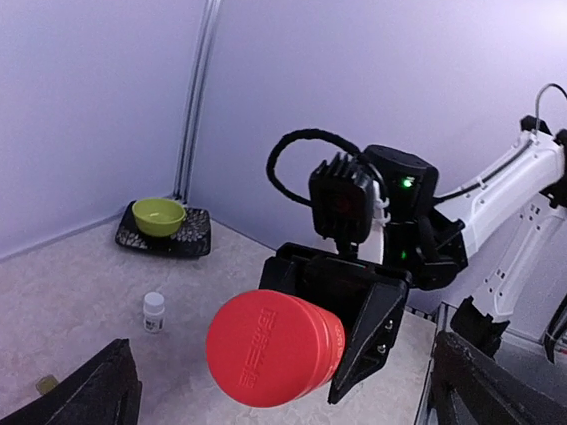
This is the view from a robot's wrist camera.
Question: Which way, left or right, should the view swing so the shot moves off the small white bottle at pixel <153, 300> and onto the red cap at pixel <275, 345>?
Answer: right

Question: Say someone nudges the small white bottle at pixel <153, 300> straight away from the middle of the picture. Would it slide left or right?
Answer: left

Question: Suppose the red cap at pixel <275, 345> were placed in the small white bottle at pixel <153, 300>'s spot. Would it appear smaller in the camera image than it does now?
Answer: yes

